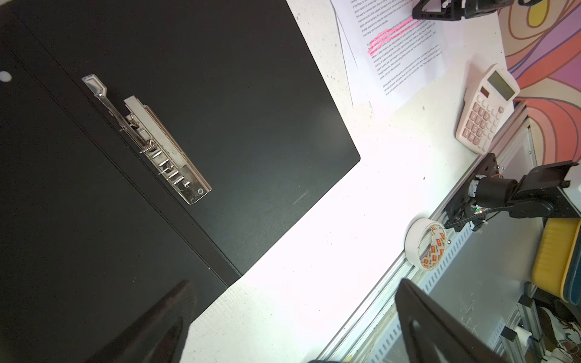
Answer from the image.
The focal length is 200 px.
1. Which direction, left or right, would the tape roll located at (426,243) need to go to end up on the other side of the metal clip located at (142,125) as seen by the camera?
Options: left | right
left
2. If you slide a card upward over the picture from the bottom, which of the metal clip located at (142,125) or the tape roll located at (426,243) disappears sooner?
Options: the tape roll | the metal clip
the tape roll
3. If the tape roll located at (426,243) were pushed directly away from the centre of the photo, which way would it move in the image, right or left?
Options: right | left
right
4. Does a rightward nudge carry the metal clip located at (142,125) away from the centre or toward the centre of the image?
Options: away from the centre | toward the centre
toward the centre
